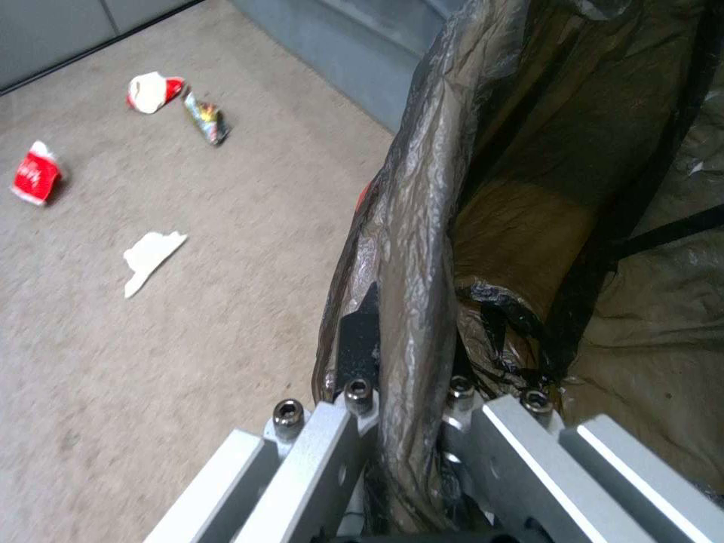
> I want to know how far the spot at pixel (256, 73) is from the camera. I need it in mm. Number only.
1076
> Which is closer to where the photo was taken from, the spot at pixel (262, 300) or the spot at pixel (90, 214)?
spot at pixel (262, 300)
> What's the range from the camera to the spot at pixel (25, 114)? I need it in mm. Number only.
1077
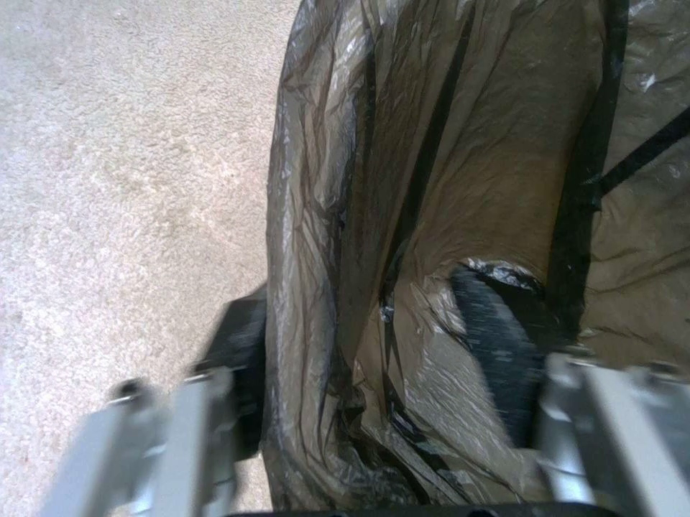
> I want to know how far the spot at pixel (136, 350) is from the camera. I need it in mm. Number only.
319
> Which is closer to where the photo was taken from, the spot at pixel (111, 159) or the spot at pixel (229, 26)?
spot at pixel (111, 159)
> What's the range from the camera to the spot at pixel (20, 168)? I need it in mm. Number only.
354
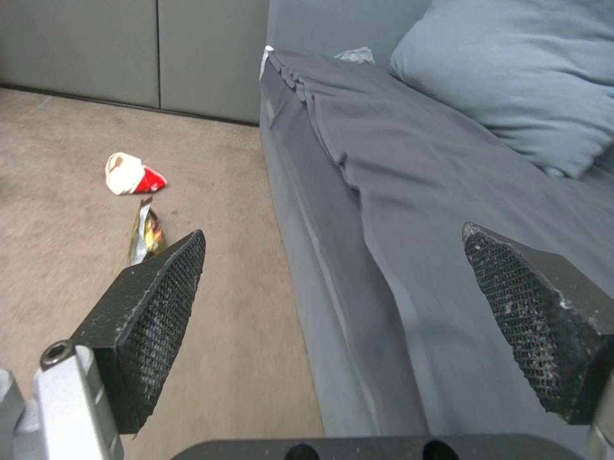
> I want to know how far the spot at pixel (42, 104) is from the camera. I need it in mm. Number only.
989
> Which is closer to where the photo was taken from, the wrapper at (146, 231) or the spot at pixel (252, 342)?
spot at pixel (252, 342)
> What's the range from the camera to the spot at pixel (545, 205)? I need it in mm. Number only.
443
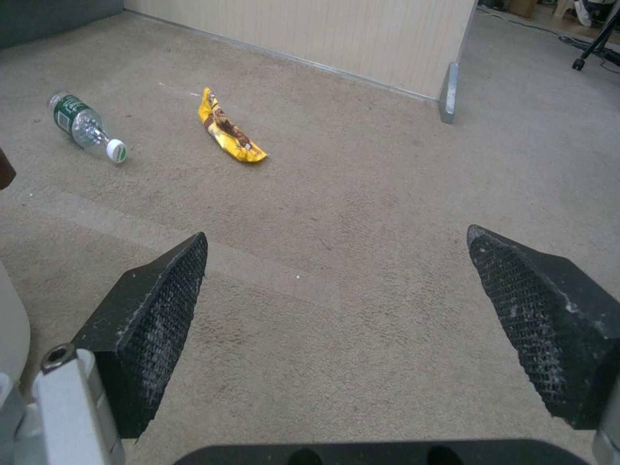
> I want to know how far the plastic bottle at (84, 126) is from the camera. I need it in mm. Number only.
603
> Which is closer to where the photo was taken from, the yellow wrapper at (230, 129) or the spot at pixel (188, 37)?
yellow wrapper at (230, 129)
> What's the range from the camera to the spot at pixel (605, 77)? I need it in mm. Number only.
1896
